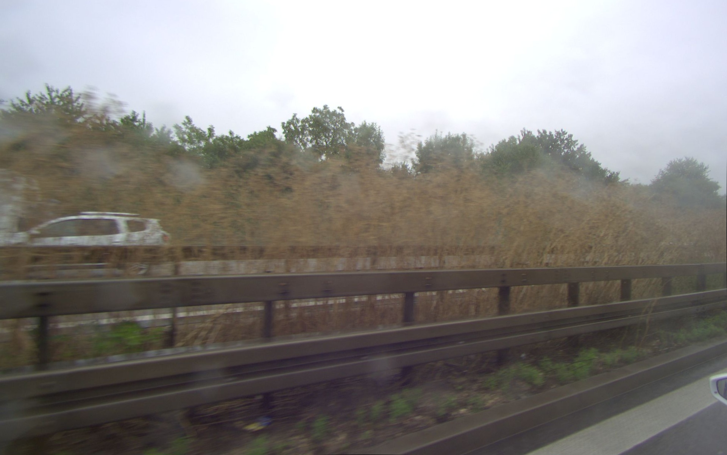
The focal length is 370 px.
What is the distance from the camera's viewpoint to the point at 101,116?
2.52 metres

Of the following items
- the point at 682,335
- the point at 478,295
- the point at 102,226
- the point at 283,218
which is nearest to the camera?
the point at 102,226

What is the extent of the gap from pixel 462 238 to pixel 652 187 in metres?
5.18

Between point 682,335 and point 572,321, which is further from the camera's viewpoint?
point 682,335

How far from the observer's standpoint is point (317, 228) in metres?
3.58

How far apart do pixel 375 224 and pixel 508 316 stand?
1.58 meters

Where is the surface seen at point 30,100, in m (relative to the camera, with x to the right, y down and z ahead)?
(-2.14, -0.79, 2.38)

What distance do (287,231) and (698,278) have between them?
9002 millimetres

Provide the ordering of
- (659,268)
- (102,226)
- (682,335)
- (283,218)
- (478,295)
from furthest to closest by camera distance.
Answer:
1. (659,268)
2. (682,335)
3. (478,295)
4. (283,218)
5. (102,226)

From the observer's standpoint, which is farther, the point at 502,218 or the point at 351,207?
the point at 502,218

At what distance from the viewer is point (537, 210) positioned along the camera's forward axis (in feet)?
14.4

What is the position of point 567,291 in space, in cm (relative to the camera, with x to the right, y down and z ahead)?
(291, 84, 538)

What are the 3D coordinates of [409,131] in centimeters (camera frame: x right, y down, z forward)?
(50, -109, 427)

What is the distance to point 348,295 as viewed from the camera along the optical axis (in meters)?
3.20

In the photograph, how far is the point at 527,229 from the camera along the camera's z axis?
15.1 feet

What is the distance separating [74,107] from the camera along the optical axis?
2.54 meters

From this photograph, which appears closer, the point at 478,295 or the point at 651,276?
the point at 478,295

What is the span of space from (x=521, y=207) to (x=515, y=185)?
84 cm

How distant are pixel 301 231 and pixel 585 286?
461 cm

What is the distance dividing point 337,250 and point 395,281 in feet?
1.97

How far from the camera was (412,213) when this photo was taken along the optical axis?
3.46 metres

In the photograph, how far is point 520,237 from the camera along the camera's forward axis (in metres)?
4.38

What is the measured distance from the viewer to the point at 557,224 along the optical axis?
529 cm
